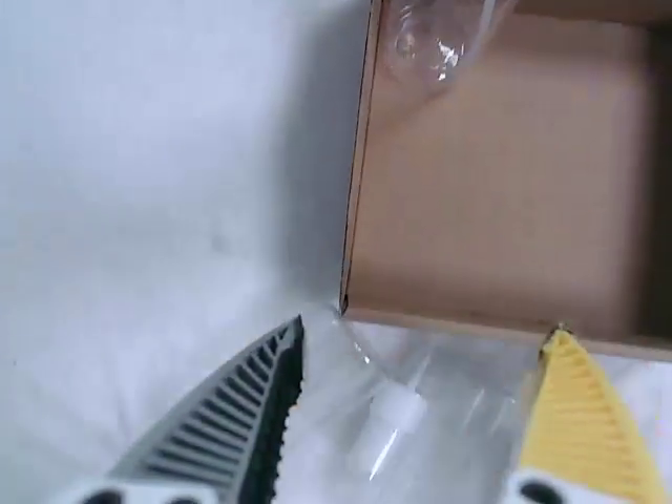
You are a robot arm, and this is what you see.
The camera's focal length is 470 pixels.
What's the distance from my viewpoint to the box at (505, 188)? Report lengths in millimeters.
210 mm
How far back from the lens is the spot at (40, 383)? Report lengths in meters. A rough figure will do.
0.22 m
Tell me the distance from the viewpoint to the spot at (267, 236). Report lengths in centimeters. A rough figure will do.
22 cm
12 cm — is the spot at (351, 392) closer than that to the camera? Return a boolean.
false
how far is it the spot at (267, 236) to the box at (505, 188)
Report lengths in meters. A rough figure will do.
0.11 m
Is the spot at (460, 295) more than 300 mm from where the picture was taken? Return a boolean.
false
